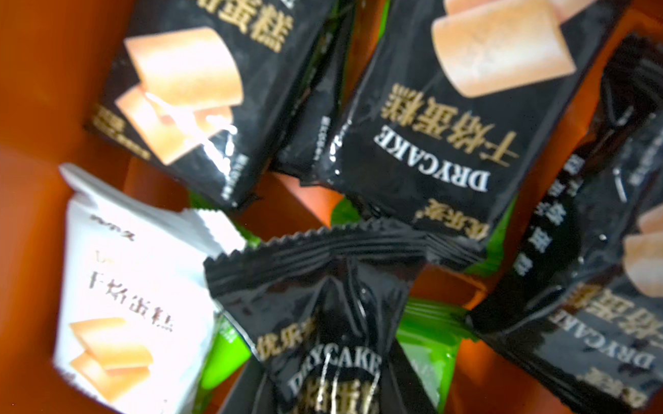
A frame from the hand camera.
The camera sees the surface at (x=149, y=300) at a depth of 95 millimetres.
The distance between the camera and the cookies at (x=224, y=25) comes out to 72 millimetres.
As far as I can tell, the white packet at (x=123, y=303) is 96 millimetres from the camera.
The surface at (x=606, y=360) appears at a camera distance of 96 millimetres.
Between the surface at (x=316, y=258) and the surface at (x=338, y=207), the one more in the foreground is the surface at (x=316, y=258).
